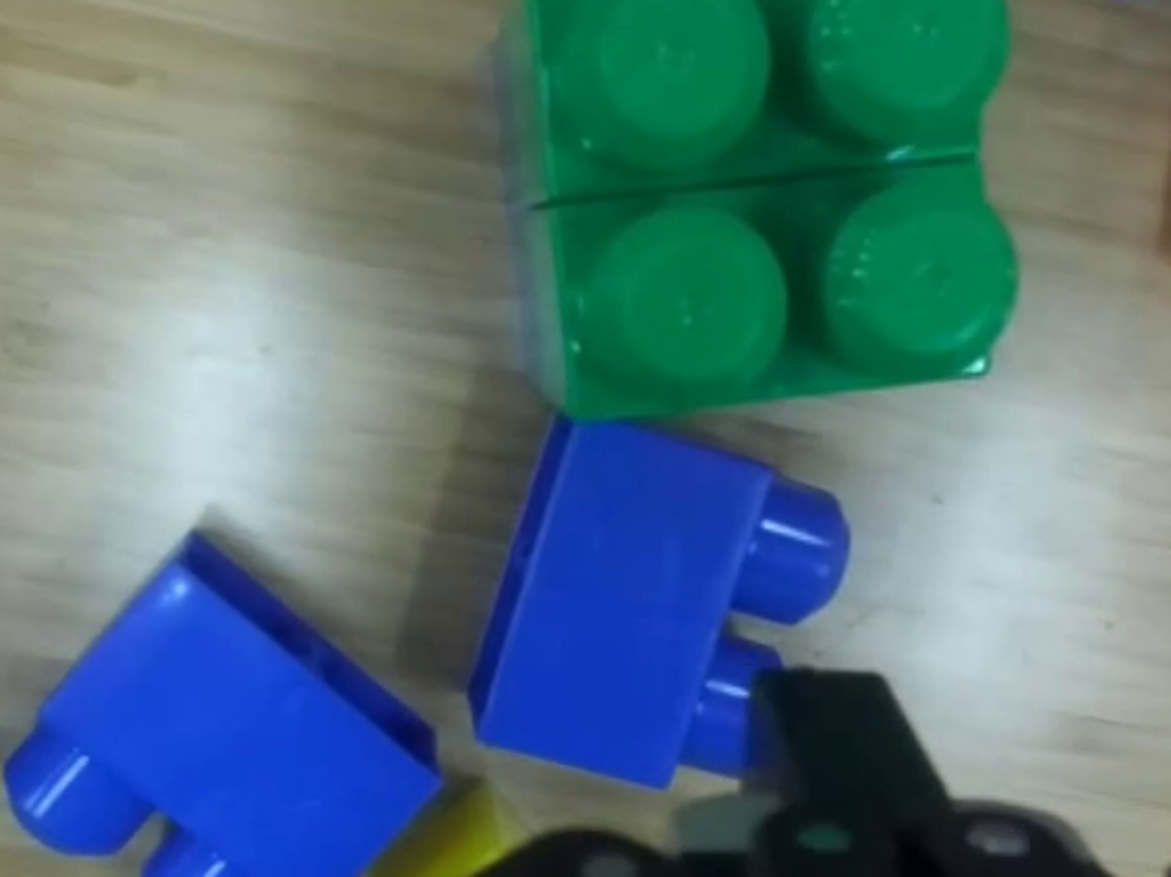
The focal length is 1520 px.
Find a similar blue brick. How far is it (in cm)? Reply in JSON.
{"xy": [672, 538], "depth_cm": 26.4}
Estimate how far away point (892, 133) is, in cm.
19.6
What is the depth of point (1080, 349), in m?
0.30
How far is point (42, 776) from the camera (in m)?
0.27
